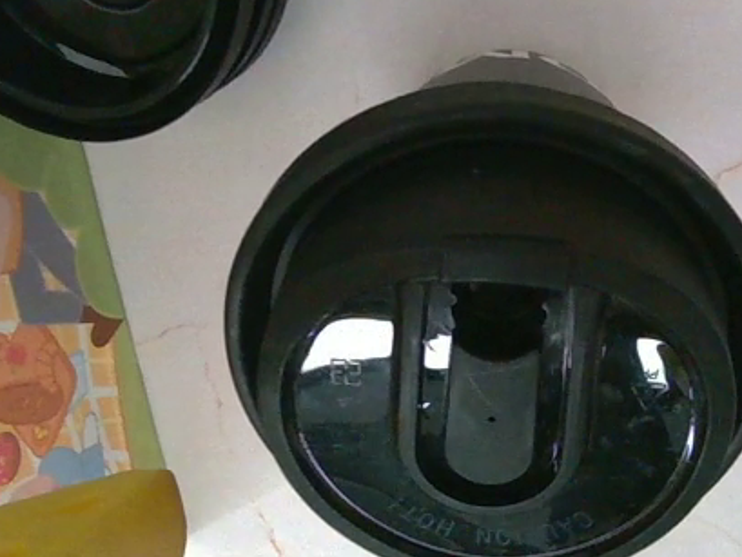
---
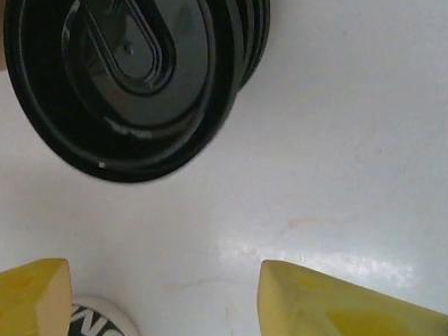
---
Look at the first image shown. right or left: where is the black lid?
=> right
